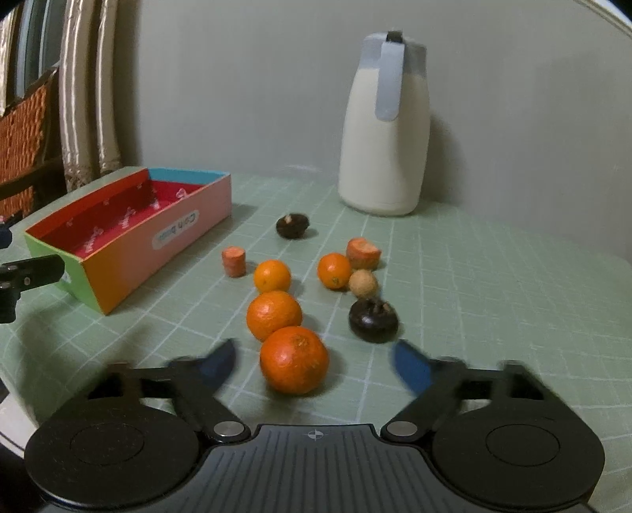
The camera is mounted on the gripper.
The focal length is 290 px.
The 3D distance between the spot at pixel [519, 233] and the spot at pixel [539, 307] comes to 22.1 cm.
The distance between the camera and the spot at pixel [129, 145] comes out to 67.7 cm.
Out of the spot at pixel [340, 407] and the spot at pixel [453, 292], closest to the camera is the spot at pixel [340, 407].
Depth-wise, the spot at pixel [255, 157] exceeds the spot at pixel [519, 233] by 17.7 cm.
